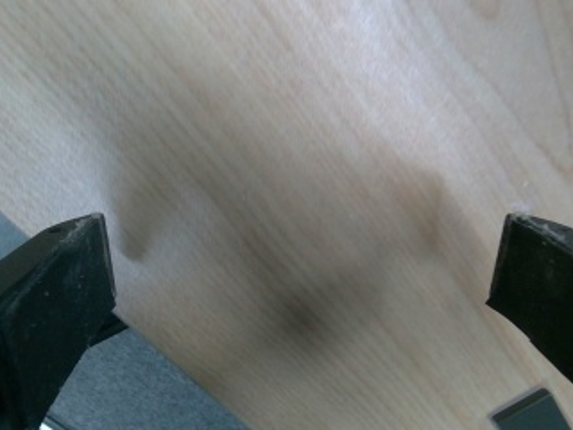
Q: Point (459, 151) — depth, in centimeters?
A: 9.7 centimeters
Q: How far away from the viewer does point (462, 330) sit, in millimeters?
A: 113 millimeters
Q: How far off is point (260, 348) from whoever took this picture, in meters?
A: 0.109 meters
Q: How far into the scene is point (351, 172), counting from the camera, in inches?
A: 3.8 inches
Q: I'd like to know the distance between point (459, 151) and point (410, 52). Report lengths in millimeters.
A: 27 millimeters
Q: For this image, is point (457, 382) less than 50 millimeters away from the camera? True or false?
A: false
